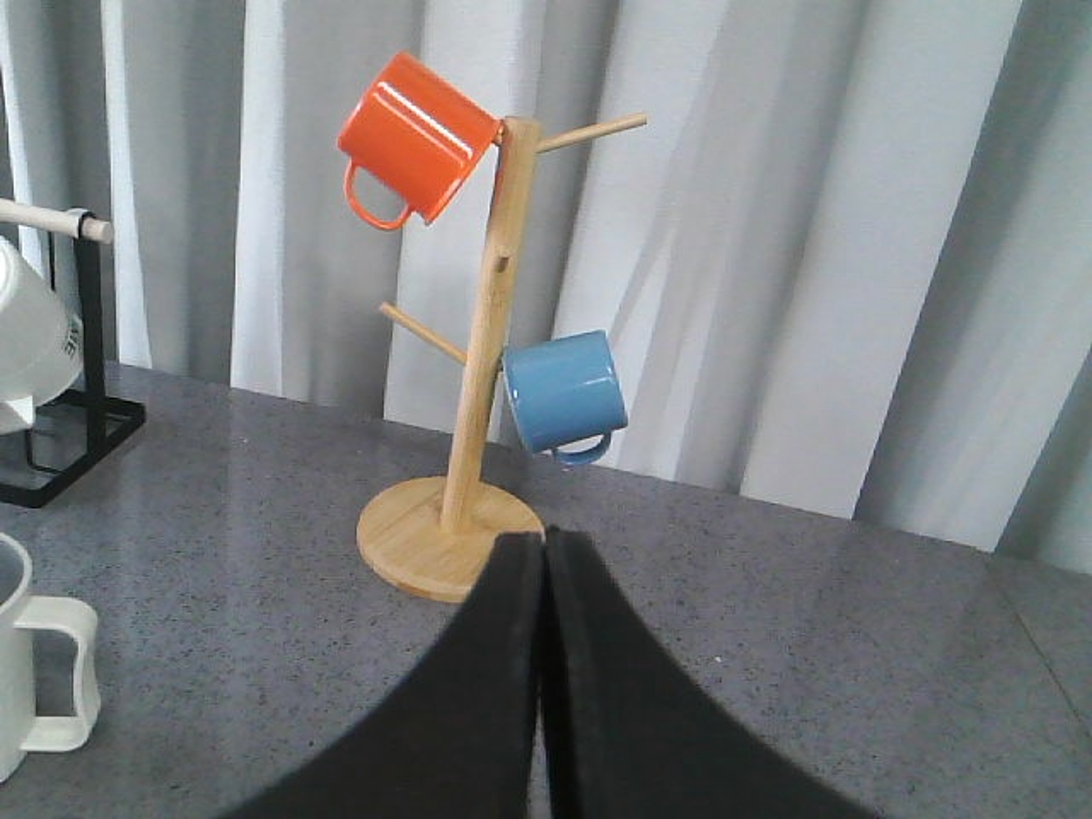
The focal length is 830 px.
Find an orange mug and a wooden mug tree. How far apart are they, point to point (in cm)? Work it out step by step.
Orange mug: pixel (415, 132), depth ≈ 44.9 cm
Wooden mug tree: pixel (427, 533), depth ≈ 56.3 cm
Offset across the image ≈ 23.5 cm
Depth offset = 56.3 - 44.9 = 11.4 cm
Distance = √(offset across the image² + depth offset²) = √(23.5² + 11.4²) = 26.1 cm
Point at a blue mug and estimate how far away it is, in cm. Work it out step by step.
Position in the image: (563, 388)
Opposite edges: (514, 414), (620, 388)
Span in the image = √((620 - 514)² + (414 - 388)²) = 109 px
True span ≈ 6.7 cm
Depth = focal length × true span / span in the image = 830 × 6.7 / 109 = 51.0 cm
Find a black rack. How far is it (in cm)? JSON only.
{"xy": [111, 418], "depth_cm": 63.5}
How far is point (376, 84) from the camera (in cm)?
45.0
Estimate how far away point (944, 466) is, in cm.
66.5
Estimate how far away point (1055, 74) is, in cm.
55.0
